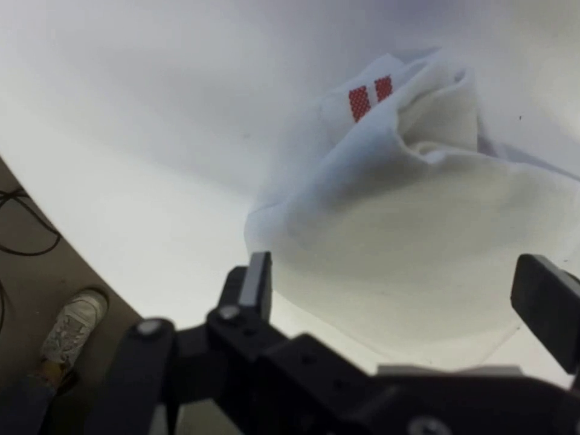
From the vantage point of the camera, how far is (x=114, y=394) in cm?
8.8

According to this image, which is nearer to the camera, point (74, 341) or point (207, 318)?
point (207, 318)

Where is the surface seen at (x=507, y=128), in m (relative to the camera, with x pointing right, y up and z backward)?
(0.111, 0.045, -0.223)

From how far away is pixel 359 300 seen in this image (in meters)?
0.255

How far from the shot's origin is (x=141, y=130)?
0.781ft

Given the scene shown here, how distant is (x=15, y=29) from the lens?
22.2 cm

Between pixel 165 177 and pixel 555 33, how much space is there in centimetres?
20.9

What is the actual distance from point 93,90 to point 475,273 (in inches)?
8.90

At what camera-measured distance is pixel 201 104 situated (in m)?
0.230

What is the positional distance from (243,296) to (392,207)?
0.118 m

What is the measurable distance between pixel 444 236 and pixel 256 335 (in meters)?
0.155

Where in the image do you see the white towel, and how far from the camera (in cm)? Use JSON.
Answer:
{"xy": [440, 235], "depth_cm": 23.2}

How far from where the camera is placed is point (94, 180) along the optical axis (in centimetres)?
25.1

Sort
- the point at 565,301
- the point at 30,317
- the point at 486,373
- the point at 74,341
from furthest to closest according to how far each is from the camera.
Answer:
1. the point at 30,317
2. the point at 74,341
3. the point at 565,301
4. the point at 486,373

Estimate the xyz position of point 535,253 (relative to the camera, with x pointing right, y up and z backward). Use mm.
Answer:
(133, -20, -235)

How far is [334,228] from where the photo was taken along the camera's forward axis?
22.9 cm

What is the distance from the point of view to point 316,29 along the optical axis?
212 mm

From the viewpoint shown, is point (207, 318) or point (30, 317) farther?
point (30, 317)
